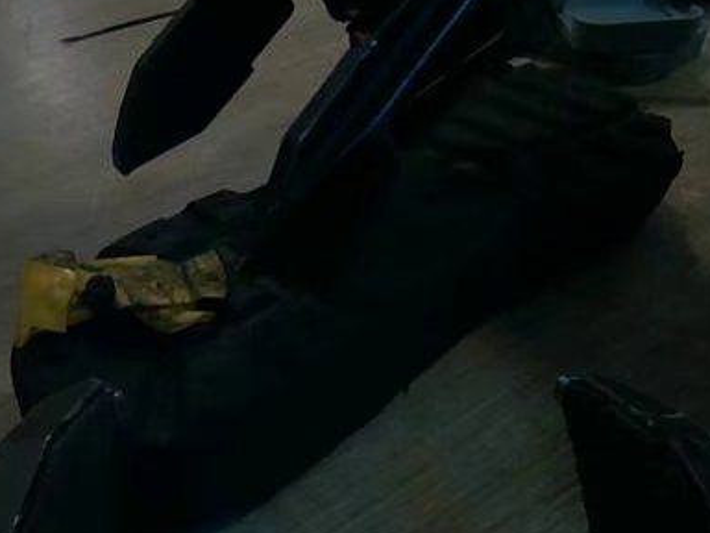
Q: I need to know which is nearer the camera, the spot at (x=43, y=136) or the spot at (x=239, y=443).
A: the spot at (x=239, y=443)
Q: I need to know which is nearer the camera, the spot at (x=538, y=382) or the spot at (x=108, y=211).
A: the spot at (x=538, y=382)
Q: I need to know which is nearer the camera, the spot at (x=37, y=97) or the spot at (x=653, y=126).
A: the spot at (x=653, y=126)
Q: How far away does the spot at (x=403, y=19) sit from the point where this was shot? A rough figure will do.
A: 17 cm
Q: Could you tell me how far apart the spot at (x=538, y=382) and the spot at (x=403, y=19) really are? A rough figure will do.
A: 9 cm
